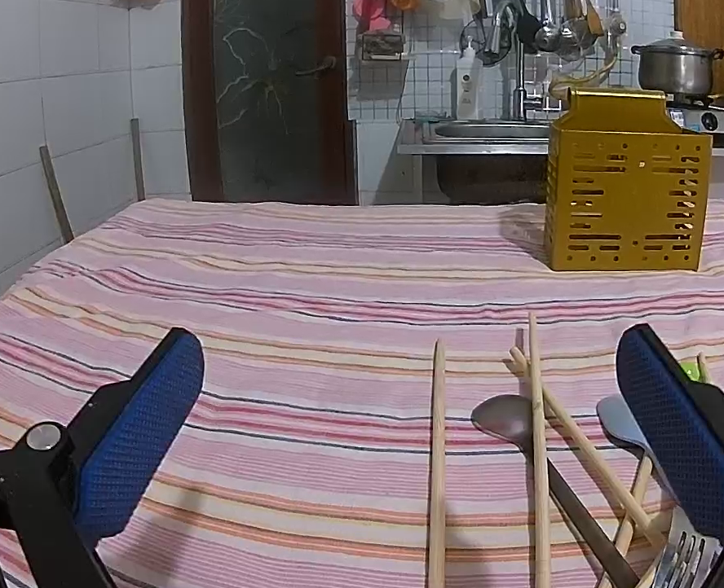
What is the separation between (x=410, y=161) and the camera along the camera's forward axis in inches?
67.29

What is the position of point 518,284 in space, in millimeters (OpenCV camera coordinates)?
(130, -5, 408)

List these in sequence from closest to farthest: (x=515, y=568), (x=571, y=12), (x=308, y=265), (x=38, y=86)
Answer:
(x=515, y=568)
(x=308, y=265)
(x=38, y=86)
(x=571, y=12)

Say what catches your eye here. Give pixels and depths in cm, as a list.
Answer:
- door (268, 15): 157.2 cm
- yellow slotted utensil holder (626, 182): 39.3 cm
- metal spoon (506, 421): 25.6 cm
- fork (677, 562): 14.4 cm
- pink striped cloth (284, 291): 41.5 cm

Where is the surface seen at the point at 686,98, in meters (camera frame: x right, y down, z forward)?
(0.944, -0.531, 1.156)

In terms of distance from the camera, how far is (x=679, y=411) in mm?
75

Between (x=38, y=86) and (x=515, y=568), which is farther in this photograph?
(x=38, y=86)

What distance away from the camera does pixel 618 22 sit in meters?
1.357

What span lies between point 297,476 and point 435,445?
2.73 inches

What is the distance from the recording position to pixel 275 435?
0.259 metres

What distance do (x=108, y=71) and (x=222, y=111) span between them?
0.477 m

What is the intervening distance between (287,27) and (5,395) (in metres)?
1.661

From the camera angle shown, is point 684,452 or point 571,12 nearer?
point 684,452

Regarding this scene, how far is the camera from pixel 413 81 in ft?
5.230

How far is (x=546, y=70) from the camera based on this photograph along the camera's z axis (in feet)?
4.850

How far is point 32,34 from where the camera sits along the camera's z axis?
1.107m

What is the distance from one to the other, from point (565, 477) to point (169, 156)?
1.920 metres

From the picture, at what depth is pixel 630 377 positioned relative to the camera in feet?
0.311
